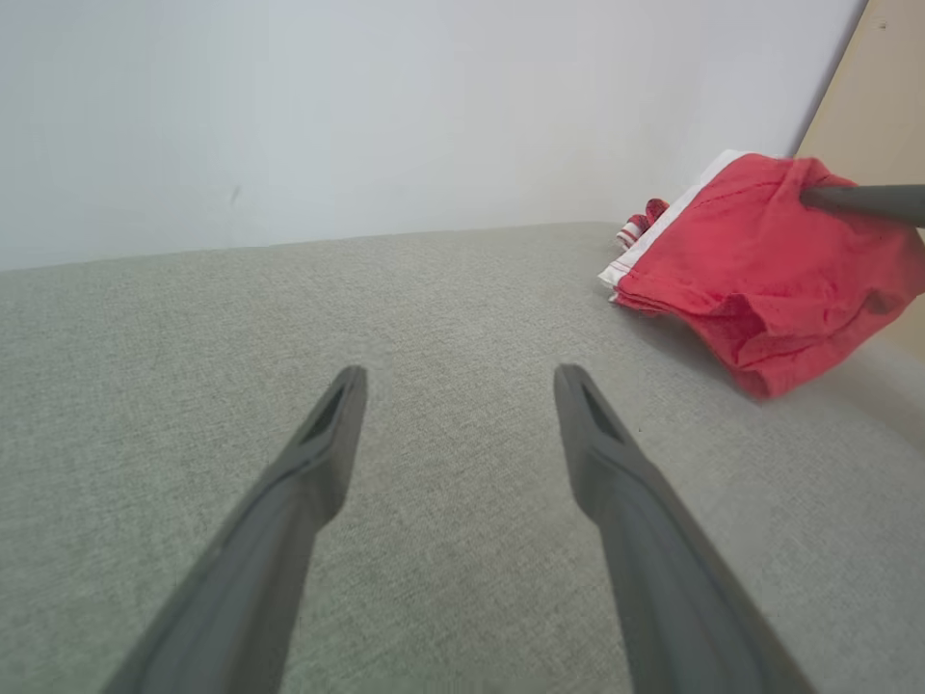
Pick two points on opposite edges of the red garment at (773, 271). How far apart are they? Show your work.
Real size ~ 13.7 cm
Edge pixels: (687, 207), (865, 339)
Size in the image = sqrt((865 - 687)**2 + (339 - 207)**2) = 222 px
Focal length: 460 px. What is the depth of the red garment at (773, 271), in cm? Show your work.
Distance = focal length * real size / size in the image = 460 * 13.7 / 222 = 28.4 cm
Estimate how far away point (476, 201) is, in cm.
63.9
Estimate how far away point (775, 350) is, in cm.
26.3
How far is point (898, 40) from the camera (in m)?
0.84
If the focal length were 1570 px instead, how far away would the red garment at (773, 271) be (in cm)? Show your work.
Distance = focal length * real size / size in the image = 1570 * 13.7 / 222 = 96.9 cm
